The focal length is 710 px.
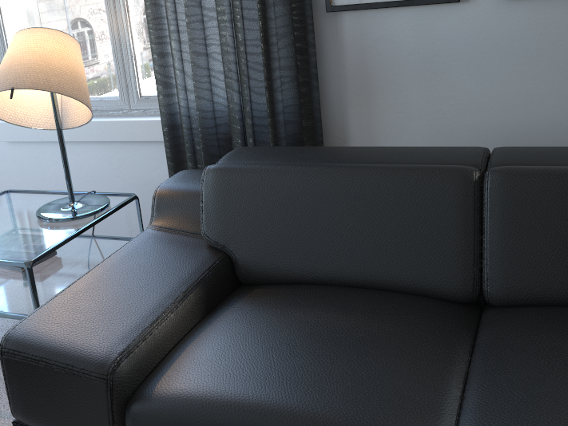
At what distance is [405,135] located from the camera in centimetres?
238

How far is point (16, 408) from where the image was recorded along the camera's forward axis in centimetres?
154

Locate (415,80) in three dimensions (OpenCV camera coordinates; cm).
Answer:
(43, -43, 230)

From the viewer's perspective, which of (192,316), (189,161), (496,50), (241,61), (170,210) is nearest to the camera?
(192,316)

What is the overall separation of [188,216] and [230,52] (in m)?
0.66

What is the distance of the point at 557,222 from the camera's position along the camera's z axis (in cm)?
160

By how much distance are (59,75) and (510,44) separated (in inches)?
53.6

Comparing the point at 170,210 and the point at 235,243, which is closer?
the point at 235,243

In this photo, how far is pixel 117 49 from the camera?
2673 millimetres

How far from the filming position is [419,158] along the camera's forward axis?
72.2 inches

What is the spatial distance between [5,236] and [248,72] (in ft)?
3.06

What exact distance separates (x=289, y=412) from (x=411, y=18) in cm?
140

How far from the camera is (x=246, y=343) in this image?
1533 mm

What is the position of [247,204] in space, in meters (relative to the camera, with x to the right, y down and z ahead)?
(-0.10, -0.02, 1.87)

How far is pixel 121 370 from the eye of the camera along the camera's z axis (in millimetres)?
1442

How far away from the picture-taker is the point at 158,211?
6.74ft

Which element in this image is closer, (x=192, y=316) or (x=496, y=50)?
(x=192, y=316)

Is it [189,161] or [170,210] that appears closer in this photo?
[170,210]

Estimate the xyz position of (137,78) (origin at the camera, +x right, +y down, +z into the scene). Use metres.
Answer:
(-0.57, -0.52, 2.70)

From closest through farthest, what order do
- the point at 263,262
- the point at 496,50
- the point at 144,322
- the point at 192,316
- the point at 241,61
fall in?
1. the point at 144,322
2. the point at 192,316
3. the point at 263,262
4. the point at 496,50
5. the point at 241,61

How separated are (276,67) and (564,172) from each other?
1047 mm

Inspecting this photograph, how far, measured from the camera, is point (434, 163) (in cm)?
180

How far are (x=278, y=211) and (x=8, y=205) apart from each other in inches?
45.2
